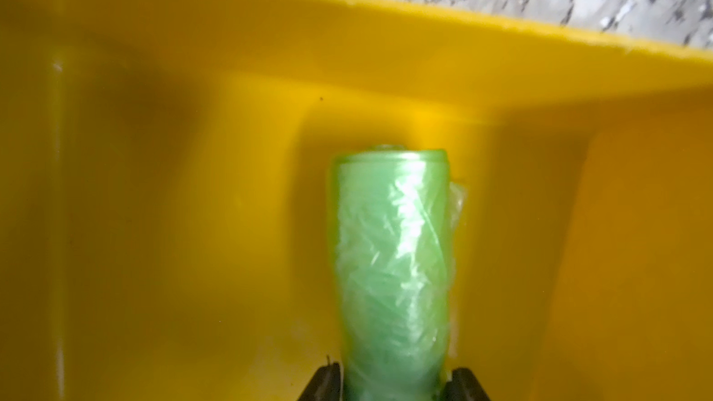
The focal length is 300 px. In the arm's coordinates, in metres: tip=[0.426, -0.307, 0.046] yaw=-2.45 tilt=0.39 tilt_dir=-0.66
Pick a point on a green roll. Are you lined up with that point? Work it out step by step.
Green roll: pixel (399, 370)
Where the gripper would land: (390, 379)
Offset right in the picture: about 0.004 m
Offset up in the picture: about 0.014 m
Picture right, in the arm's axes = (cos(yaw), sin(yaw)) = (cos(-2.45), sin(-2.45)) = (-0.770, -0.638)
Picture up, in the arm's axes = (-sin(yaw), cos(yaw)) = (0.638, -0.770)
Move = offset right * picture right + offset up * picture up = 0.004 * (-0.770, -0.638) + 0.014 * (0.638, -0.770) = (0.006, -0.013) m
New position = tip + move = (0.426, -0.307) + (0.006, -0.013) = (0.432, -0.320) m
Distance to move = sqrt(0.006^2 + (-0.013)^2) = 0.014 m
Lined up (within 0.02 m)? 0.014 < 0.02, so yes
